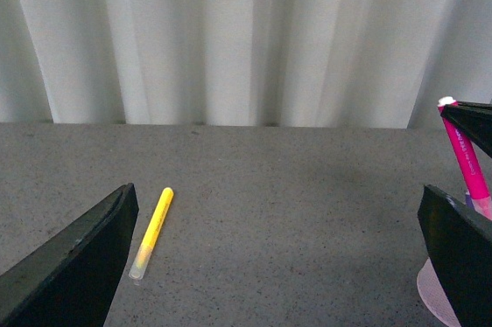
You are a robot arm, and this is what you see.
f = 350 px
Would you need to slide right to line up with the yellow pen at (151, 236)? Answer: no
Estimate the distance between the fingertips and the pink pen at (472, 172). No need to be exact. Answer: approx. 203 millimeters
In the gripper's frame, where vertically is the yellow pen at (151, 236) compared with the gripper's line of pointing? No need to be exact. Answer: 247 millimeters down
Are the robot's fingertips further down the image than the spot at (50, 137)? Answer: yes
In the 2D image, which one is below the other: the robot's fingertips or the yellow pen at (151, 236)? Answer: the yellow pen at (151, 236)
